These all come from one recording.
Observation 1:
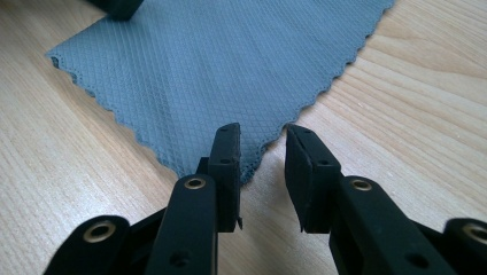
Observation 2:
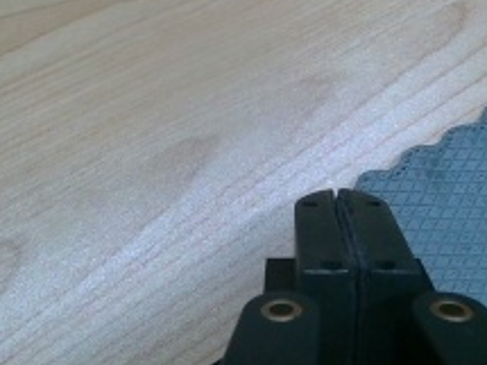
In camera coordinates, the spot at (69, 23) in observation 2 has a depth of 0.139 m.
